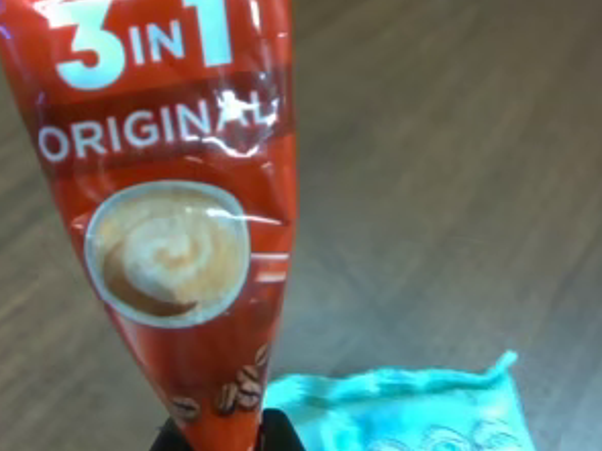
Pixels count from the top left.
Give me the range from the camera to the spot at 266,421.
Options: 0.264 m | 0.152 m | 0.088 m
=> 0.088 m
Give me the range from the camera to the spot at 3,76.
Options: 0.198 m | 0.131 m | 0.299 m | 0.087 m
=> 0.198 m
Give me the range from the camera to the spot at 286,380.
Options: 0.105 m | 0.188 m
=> 0.188 m
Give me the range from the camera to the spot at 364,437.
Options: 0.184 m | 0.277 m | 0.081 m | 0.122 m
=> 0.184 m
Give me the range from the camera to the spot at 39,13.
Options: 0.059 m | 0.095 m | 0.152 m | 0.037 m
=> 0.059 m
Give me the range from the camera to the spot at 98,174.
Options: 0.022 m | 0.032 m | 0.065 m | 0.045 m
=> 0.065 m
